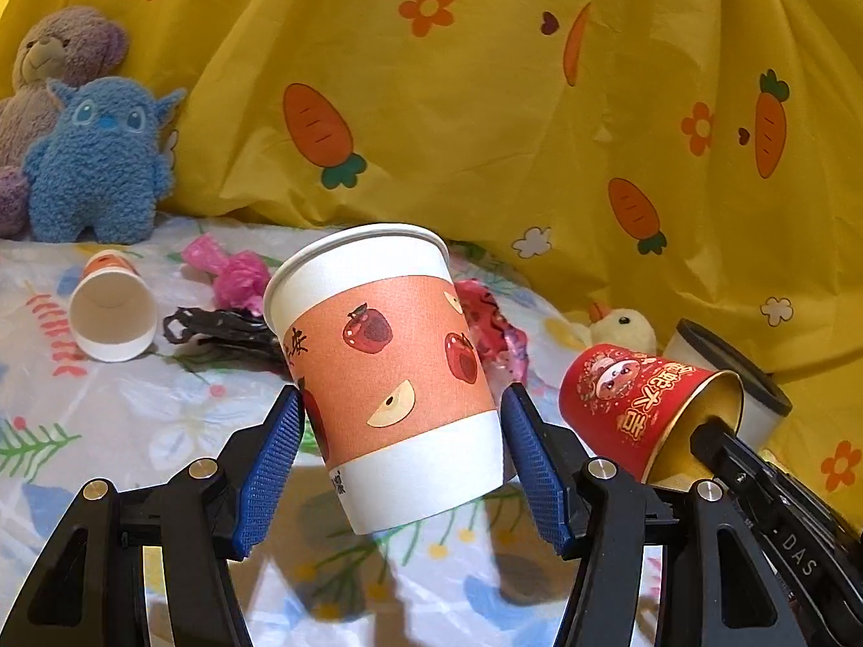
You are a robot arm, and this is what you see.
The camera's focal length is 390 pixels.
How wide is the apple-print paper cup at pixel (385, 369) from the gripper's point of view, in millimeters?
Probably around 51 mm.
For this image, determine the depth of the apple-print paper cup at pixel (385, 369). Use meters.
The apple-print paper cup at pixel (385, 369) sits about 0.099 m away.
